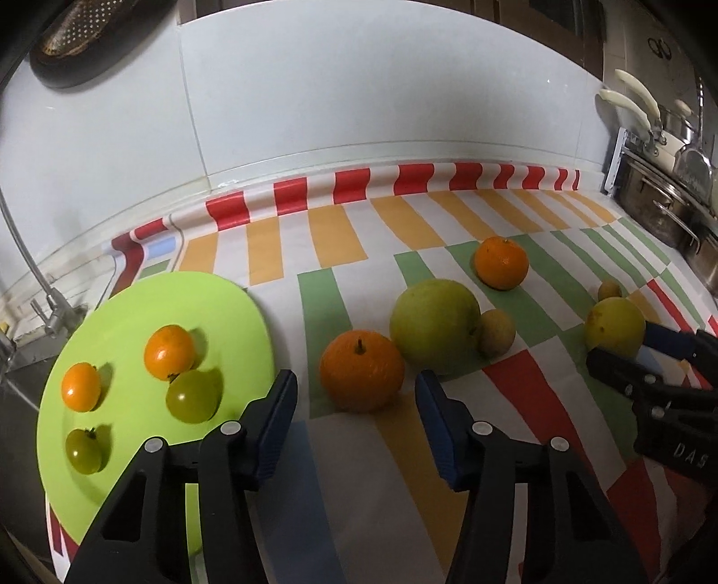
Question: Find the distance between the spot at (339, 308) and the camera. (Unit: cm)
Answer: 18.2

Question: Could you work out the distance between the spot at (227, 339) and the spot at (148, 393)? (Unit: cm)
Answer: 6.8

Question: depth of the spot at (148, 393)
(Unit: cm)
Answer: 13.2

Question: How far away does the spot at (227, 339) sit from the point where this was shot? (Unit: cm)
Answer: 15.2

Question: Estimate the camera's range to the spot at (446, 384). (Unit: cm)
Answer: 14.0

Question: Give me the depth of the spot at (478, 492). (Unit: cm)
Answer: 5.1

